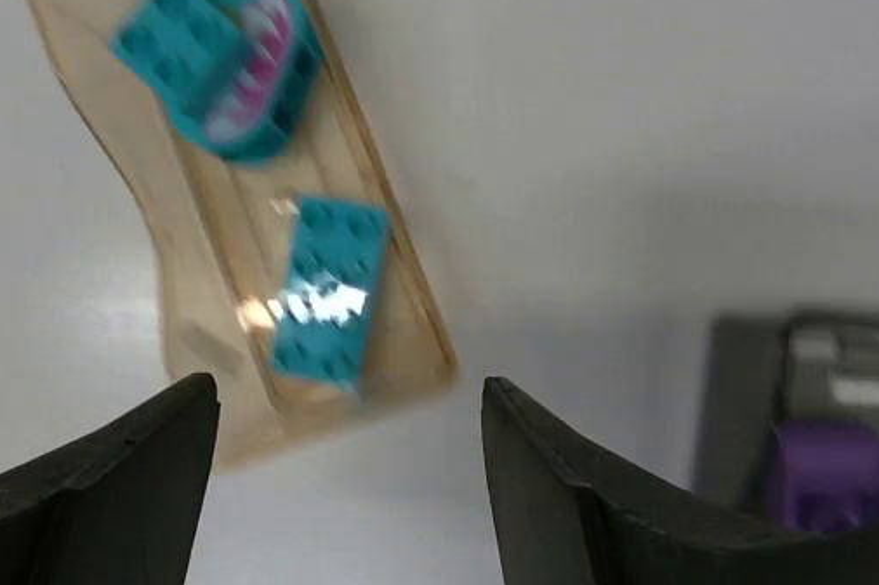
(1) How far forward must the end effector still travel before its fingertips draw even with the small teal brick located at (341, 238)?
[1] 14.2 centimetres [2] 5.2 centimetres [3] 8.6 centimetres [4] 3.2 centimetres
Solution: 3
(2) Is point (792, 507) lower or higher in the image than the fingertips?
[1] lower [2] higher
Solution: 1
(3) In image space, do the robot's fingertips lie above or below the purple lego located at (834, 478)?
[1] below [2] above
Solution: 2
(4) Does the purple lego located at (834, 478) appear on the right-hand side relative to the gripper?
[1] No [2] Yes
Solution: 2
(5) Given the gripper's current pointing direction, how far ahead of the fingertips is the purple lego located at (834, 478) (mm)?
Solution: 14 millimetres
